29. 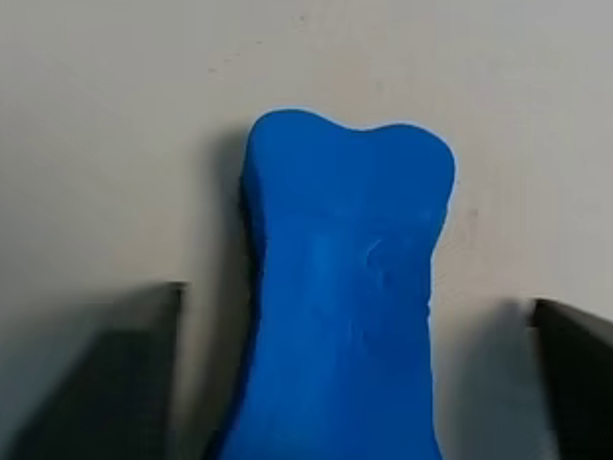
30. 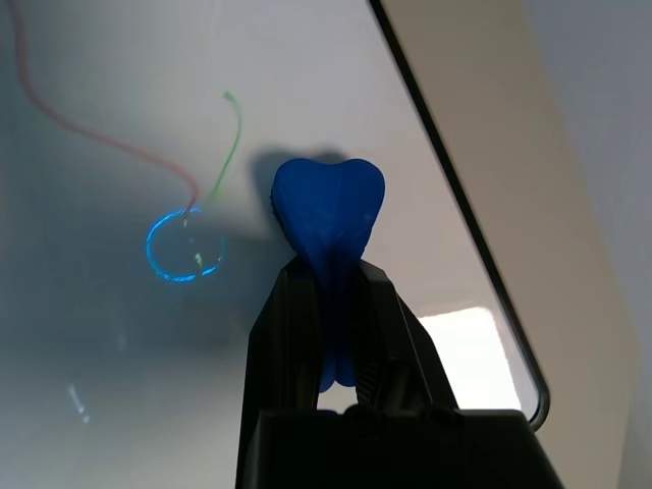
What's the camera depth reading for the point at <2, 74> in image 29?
Approximately 14.8 cm
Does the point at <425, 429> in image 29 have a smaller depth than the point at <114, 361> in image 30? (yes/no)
Yes
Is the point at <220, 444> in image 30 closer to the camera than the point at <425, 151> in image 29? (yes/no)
No
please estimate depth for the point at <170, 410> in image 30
Approximately 15.4 cm
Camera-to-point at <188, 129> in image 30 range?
Approximately 15.2 cm
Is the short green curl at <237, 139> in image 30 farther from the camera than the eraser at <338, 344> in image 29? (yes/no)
Yes
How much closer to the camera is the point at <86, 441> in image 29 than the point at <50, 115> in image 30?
5.4 cm
